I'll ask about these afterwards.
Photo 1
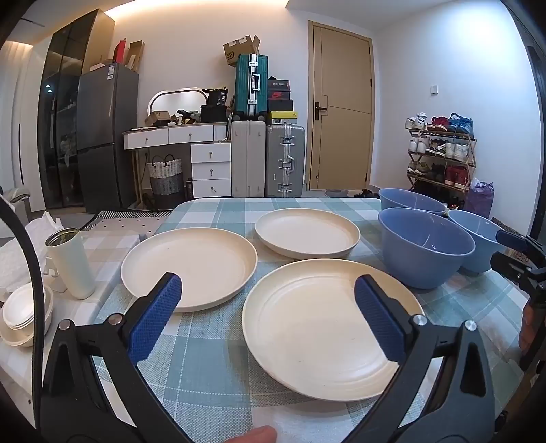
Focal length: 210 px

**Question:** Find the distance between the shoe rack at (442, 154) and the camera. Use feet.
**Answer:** Approx. 5.0 feet.

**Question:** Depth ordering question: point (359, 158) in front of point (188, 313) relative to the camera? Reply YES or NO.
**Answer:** NO.

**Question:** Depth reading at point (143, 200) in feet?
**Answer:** Approx. 7.6 feet.

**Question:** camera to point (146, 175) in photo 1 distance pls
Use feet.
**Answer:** Approx. 7.7 feet.

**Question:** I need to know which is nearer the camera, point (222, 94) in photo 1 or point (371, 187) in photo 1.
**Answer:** Point (222, 94) in photo 1.

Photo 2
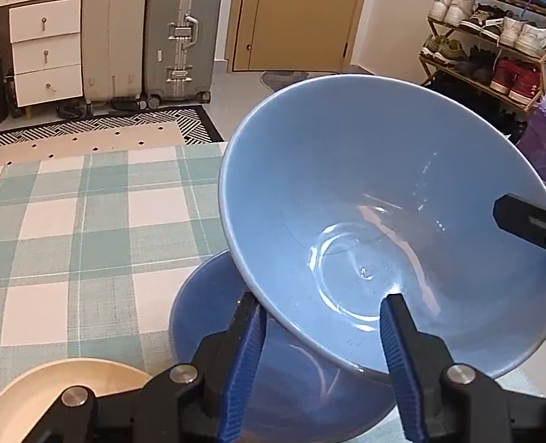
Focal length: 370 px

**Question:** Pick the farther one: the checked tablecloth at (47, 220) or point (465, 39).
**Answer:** Point (465, 39).

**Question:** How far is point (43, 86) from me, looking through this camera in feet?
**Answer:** Approx. 6.0 feet.

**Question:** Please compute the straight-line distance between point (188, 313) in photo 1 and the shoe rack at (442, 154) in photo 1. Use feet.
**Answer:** Approx. 7.9 feet.

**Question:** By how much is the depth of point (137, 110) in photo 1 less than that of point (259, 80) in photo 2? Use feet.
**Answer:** 2.5 feet.

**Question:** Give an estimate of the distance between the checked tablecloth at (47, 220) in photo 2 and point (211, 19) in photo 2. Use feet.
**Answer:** Approx. 6.1 feet.

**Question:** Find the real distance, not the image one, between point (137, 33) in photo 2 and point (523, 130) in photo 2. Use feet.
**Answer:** Approx. 7.5 feet.

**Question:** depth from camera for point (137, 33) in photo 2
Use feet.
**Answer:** Approx. 6.2 feet.

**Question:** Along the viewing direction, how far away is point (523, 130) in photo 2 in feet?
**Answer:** Approx. 5.5 feet.

